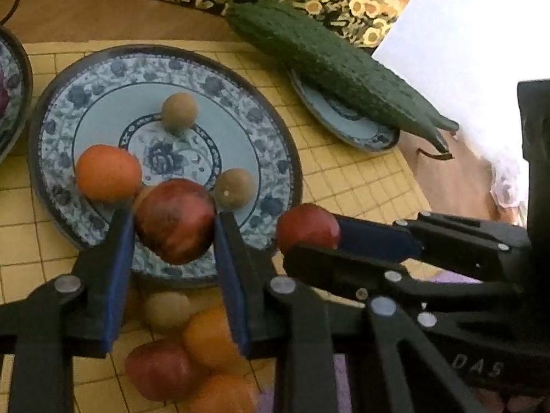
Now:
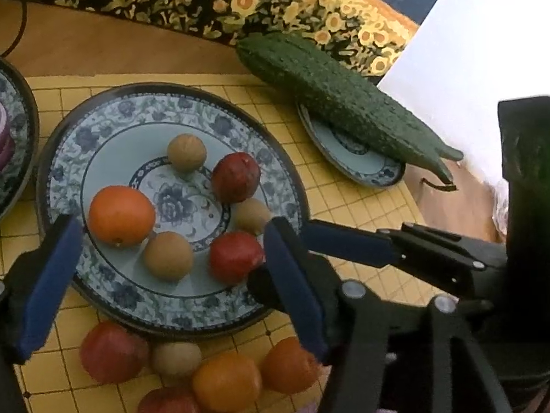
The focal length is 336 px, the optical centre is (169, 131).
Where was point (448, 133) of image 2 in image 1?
[441, 102]
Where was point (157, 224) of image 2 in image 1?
[146, 177]
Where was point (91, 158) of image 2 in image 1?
[83, 114]
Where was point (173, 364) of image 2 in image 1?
[162, 315]
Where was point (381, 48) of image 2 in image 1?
[372, 18]
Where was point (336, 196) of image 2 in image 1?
[328, 158]
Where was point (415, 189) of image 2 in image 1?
[410, 157]
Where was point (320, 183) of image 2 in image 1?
[312, 145]
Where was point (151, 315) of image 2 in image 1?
[140, 264]
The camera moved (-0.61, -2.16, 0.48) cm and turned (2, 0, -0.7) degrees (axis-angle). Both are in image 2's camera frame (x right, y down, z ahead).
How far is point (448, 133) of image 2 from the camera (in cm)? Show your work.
In image 1: (441, 102)
Lens distortion: too large to triangulate
Depth ≈ 38.7 cm
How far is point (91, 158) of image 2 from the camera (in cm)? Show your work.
In image 1: (83, 114)
Lens distortion: small
With the camera's turn undone = (83, 114) rotated by (-2, 0, 0.7) degrees = (83, 125)
Shift in y = 125 − 158 = -33 px
Pixels from centre = 125 − 131 = -6 px
Depth = (focal length × move down − pixels from centre × move ahead) ÷ shift = (336 × (-2.16) − (-6) × 0.48) ÷ (-33) = (-725.76 − (-2.88)) ÷ (-33) = -722.88 ÷ (-33) = 21.9 cm
